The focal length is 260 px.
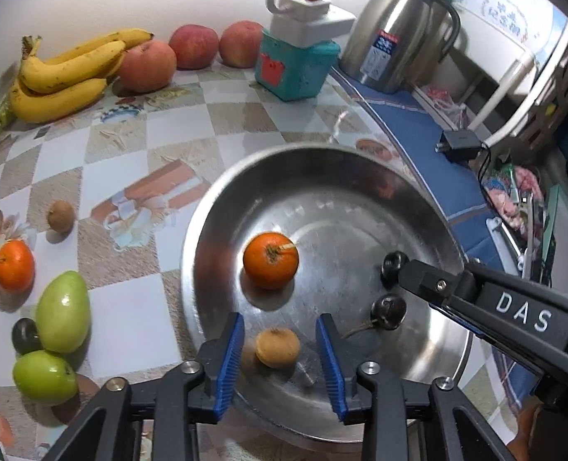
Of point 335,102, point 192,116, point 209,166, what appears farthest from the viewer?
point 335,102

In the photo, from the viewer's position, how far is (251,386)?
0.399ft

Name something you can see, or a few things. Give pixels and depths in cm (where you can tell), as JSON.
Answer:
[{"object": "dark plum", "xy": [25, 336]}, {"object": "orange", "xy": [271, 259], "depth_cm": 14.9}, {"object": "green apple", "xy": [44, 377]}, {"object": "wide steel basin", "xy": [207, 259], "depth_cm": 14.7}, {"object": "green mango", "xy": [63, 313], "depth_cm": 9.9}, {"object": "steel thermos jug", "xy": [401, 32]}]

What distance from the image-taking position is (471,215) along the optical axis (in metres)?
0.289

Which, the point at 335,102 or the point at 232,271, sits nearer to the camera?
the point at 232,271

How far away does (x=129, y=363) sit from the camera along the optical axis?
0.401 ft

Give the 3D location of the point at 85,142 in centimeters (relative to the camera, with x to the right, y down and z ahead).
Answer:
(-20.1, -9.6, 19.0)

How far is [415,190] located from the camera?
217 mm

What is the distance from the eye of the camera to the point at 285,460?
0.371ft

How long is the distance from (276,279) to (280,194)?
0.080 meters

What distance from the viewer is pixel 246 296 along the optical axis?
0.164 metres

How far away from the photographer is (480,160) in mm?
366

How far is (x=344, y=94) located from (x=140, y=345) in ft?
1.311

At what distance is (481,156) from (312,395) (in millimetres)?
486

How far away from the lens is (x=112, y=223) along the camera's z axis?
164 mm

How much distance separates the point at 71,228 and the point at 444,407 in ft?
0.809

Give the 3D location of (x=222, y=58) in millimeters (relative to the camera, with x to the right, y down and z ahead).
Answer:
(-88, -259, 309)

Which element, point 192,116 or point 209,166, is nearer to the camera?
point 209,166
